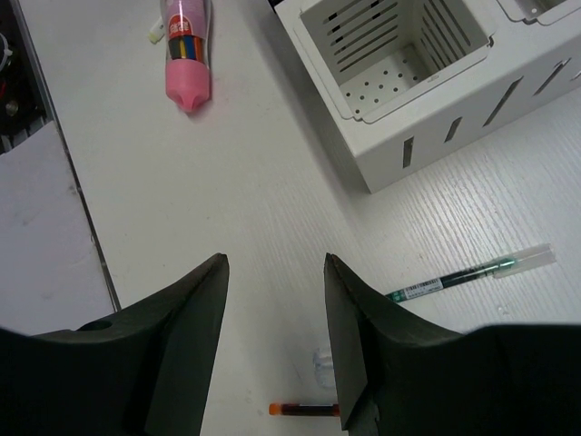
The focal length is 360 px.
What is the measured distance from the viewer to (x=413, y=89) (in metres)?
0.18

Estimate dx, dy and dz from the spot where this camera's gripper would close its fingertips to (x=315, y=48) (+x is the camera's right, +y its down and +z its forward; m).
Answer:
(0.020, -0.115, 0.050)

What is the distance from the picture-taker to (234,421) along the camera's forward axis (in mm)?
331

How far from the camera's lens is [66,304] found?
15.72 inches

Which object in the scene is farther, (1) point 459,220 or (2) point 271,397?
(2) point 271,397

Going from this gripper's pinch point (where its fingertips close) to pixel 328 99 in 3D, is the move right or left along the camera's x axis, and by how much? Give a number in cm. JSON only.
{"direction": "right", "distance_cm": 2.7}

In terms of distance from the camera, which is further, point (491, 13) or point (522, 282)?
point (522, 282)

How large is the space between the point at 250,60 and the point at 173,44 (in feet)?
0.24

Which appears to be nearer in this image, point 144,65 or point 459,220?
point 459,220

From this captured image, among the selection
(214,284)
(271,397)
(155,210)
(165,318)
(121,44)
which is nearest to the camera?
(165,318)

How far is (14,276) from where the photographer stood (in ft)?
1.40

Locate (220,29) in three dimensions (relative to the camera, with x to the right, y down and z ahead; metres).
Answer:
(-0.075, -0.205, 0.374)

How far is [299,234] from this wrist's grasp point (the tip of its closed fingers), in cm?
18.0

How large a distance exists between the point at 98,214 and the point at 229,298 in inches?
7.37

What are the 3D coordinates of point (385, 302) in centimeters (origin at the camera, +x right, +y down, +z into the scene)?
(2.5, 2.1, 9.5)

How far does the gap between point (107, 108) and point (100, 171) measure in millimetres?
74

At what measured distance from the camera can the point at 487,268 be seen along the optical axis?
0.28m

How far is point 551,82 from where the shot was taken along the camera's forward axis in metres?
0.22

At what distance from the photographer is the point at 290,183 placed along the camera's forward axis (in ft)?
1.10

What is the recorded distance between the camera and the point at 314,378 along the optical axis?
0.31m

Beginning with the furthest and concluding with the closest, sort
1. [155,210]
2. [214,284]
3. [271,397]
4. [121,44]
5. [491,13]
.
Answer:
1. [121,44]
2. [155,210]
3. [271,397]
4. [491,13]
5. [214,284]

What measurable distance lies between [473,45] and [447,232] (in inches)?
5.78

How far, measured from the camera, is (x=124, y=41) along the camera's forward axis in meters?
0.41

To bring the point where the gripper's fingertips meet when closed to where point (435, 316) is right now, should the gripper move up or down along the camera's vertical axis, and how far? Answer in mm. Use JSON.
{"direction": "down", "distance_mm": 59}

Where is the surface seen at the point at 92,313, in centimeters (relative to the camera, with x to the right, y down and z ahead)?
(-21.9, 9.9, 38.8)

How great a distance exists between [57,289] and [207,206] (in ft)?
0.69

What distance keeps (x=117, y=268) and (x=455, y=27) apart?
0.38m
